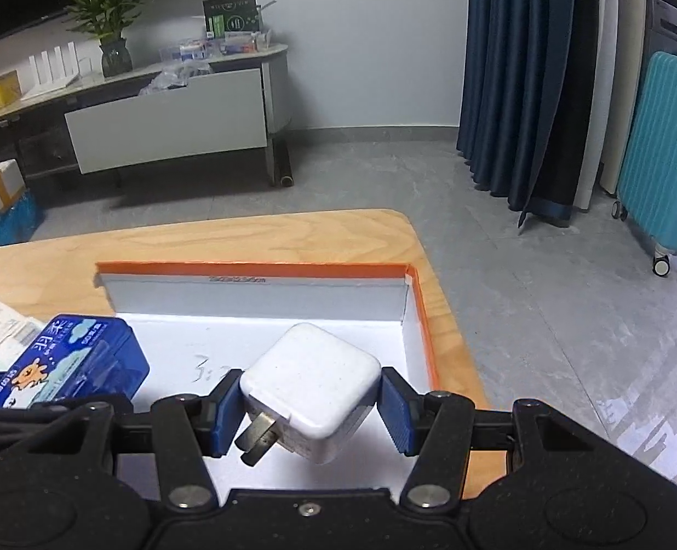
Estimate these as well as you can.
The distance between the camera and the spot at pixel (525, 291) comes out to 33.0 inches.
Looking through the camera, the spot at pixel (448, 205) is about 44.8 inches away.
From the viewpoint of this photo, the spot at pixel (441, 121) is 58.4 inches away.
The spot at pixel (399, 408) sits 4.2 inches from the camera.
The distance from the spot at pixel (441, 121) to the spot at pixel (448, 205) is 21.0 inches.
